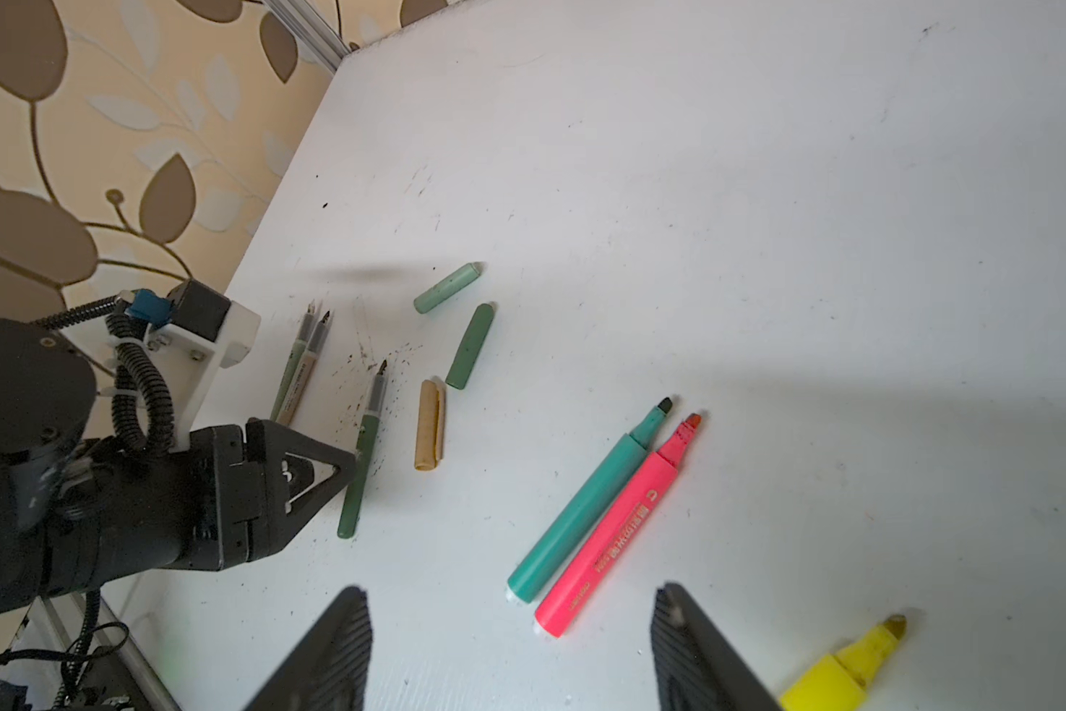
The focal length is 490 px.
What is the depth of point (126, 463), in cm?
24.2
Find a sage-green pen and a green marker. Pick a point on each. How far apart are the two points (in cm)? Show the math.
Sage-green pen: pixel (379, 382), depth ≈ 37.7 cm
Green marker: pixel (558, 545), depth ≈ 24.4 cm
Difference in the image plane ≈ 14.0 cm
Depth difference = 37.7 − 24.4 = 13.3 cm
Distance = √(difference in the image plane² + depth difference²) = √(14.0² + 13.3²) = 19.3 cm
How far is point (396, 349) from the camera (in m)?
0.386
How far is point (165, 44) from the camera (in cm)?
60.7
